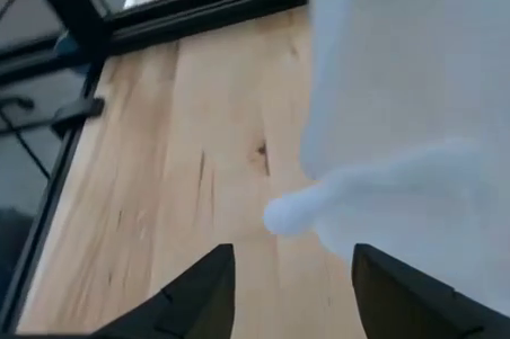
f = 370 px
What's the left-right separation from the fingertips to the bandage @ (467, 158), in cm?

12.3 centimeters to the right.

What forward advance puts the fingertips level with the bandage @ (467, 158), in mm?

137 millimeters.

